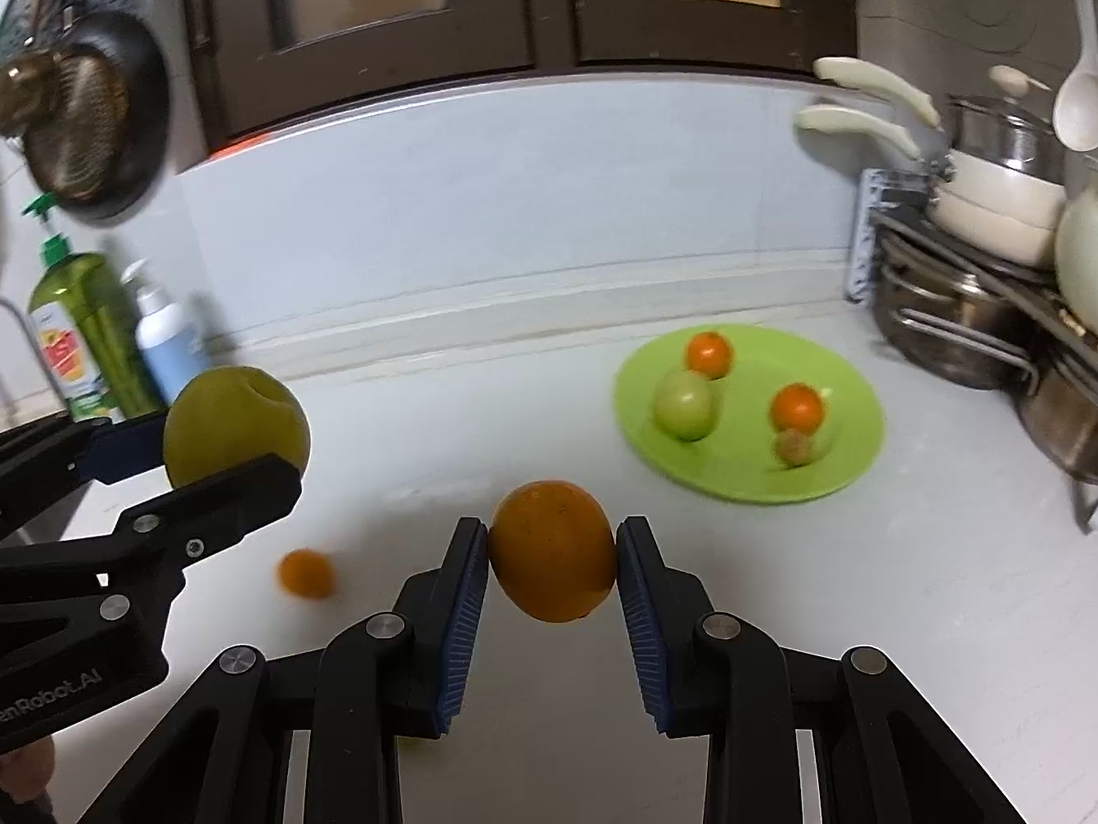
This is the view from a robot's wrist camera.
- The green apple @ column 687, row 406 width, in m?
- Approximately 0.048 m.
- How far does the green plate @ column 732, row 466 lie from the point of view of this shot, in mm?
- Around 336 mm.
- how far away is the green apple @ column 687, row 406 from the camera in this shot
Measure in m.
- That's 0.344 m.
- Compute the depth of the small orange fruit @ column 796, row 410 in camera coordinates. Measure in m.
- Around 0.339 m.
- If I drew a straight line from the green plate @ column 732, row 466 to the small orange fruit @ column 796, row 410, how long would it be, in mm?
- ~65 mm
